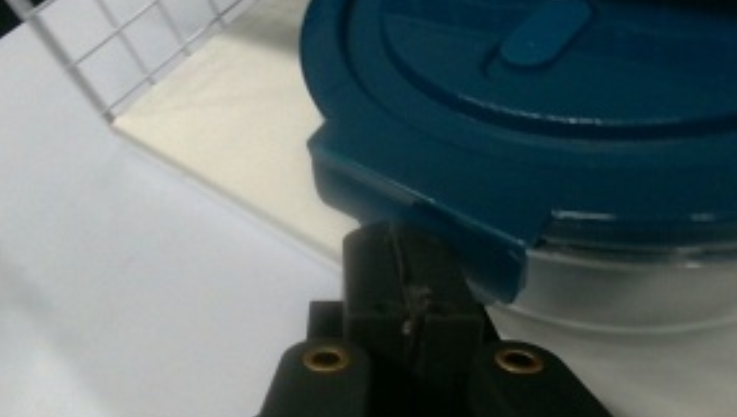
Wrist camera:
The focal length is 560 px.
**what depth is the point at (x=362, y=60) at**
It's about 16 cm away.

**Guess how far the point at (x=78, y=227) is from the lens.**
Close to 24 cm.

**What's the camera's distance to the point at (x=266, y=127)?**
The depth is 23 cm.

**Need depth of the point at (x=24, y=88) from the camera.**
The point at (x=24, y=88) sits about 34 cm away.

